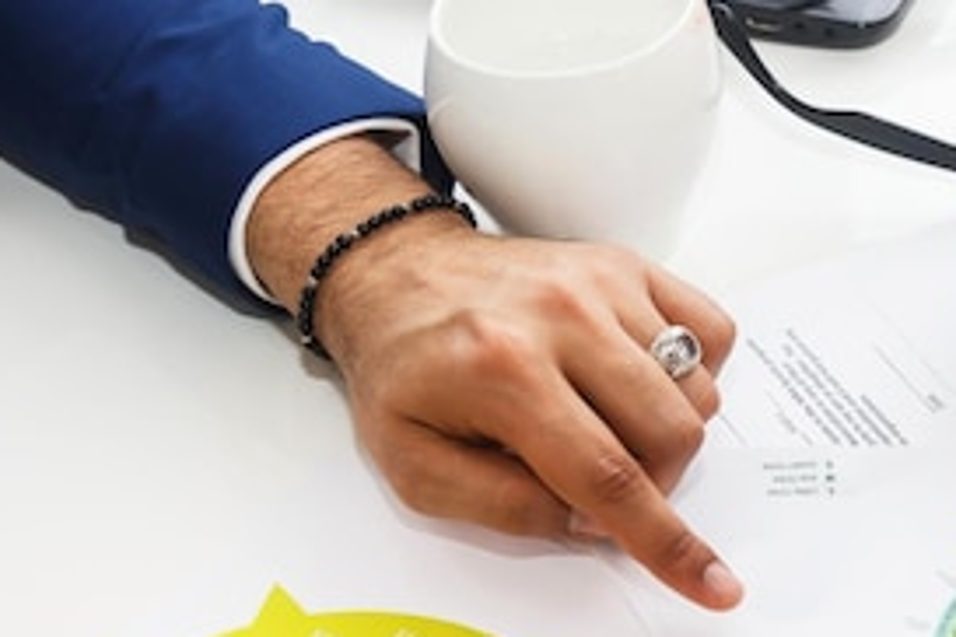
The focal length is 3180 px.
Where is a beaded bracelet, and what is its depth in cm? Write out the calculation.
Location: (351, 243)
Edge pixels: (295, 313), (442, 194)
Size in the image = sqrt((442 - 295)^2 + (313 - 194)^2) = 189 px
True size: about 6.0 cm
Distance = focal length * true size / size in the image = 3180 * 6.0 / 189 = 101.0 cm
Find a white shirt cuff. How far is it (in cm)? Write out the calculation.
Location: (288, 159)
Edge pixels: (232, 246), (407, 120)
Size in the image = sqrt((407 - 232)^2 + (246 - 120)^2) = 216 px
True size: about 7.3 cm
Distance = focal length * true size / size in the image = 3180 * 7.3 / 216 = 107.5 cm
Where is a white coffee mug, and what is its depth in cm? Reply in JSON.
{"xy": [576, 89], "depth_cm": 97.0}
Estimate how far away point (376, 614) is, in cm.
94.0
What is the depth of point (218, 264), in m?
1.046
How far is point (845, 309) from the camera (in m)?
1.030
